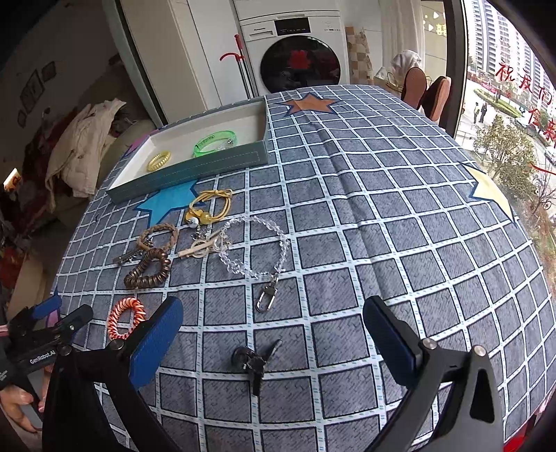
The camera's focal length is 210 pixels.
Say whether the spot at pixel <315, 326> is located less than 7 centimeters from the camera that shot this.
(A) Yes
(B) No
B
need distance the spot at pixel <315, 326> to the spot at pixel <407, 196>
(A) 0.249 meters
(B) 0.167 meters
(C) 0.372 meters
B
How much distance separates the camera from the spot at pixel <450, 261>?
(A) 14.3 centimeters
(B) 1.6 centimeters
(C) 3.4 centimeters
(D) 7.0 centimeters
A
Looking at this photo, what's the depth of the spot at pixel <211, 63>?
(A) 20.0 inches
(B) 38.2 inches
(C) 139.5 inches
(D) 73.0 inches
B
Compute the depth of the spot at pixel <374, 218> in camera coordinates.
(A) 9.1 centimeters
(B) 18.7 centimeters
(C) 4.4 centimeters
B
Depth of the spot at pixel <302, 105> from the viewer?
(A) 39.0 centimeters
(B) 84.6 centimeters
A
